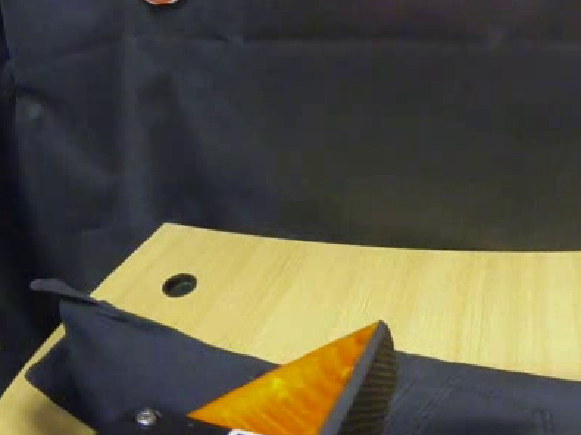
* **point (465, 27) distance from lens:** 0.410 metres
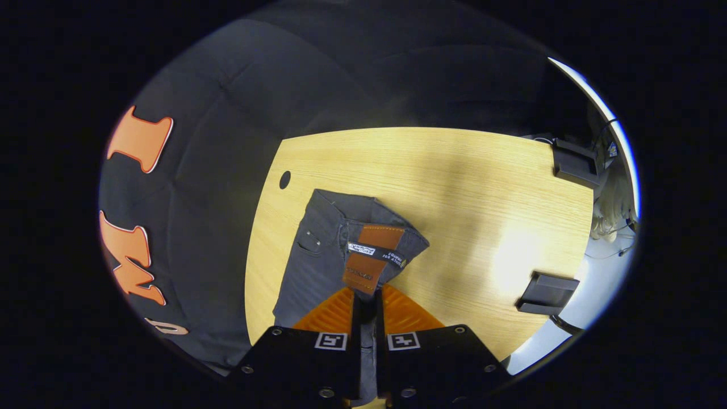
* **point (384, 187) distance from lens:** 0.277 metres
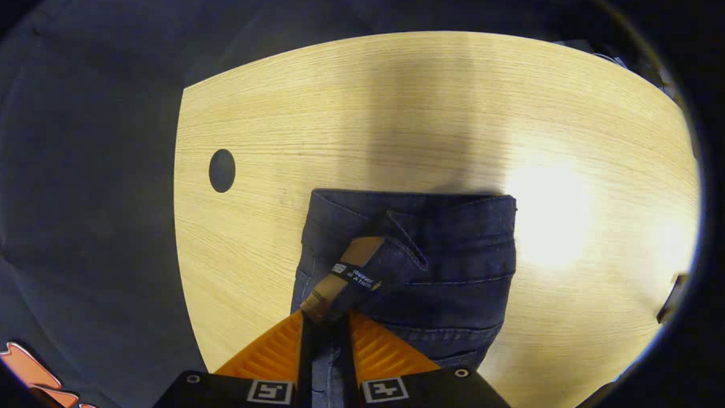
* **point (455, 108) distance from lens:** 0.164 metres
